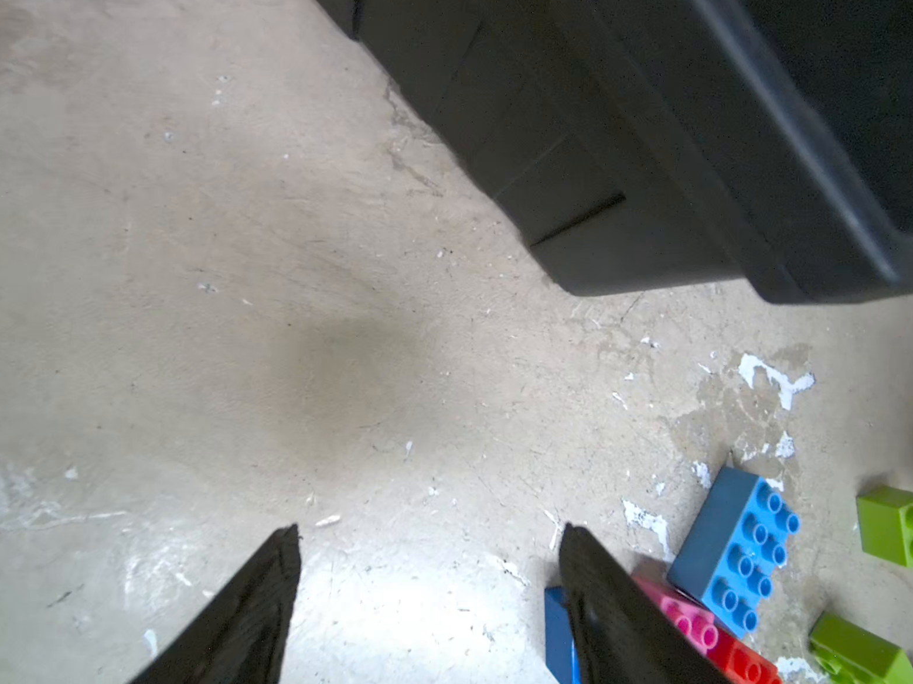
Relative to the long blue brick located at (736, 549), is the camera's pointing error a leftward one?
yes

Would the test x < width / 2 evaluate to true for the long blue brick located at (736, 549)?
no

